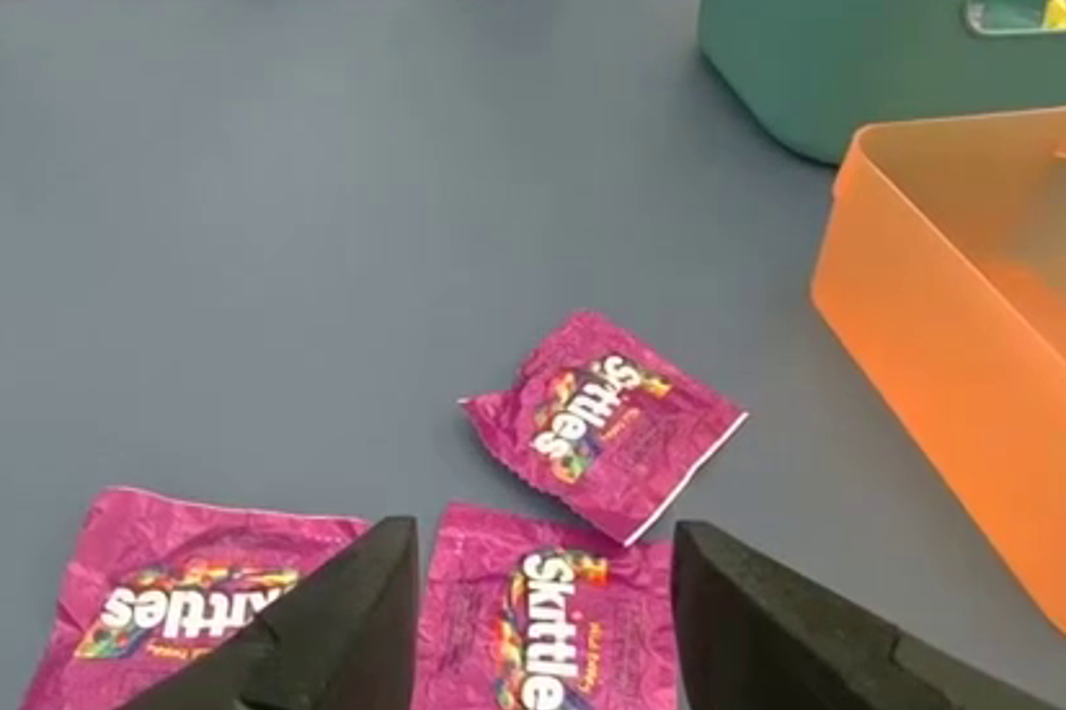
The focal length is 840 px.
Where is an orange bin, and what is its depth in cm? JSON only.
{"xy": [1056, 274], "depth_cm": 34.2}
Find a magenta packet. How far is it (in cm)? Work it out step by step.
Pixel: (605, 427)
Endpoints: (522, 369), (687, 480)
Apparent span = √((687 - 522)² + (480 - 369)²) = 199 px
Real span ≈ 6.6 cm
Distance = focal length · real span / apparent span = 840 · 6.6 / 199 = 27.9 cm
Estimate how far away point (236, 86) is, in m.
0.402
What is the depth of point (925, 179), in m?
0.313
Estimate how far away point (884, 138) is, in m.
0.294
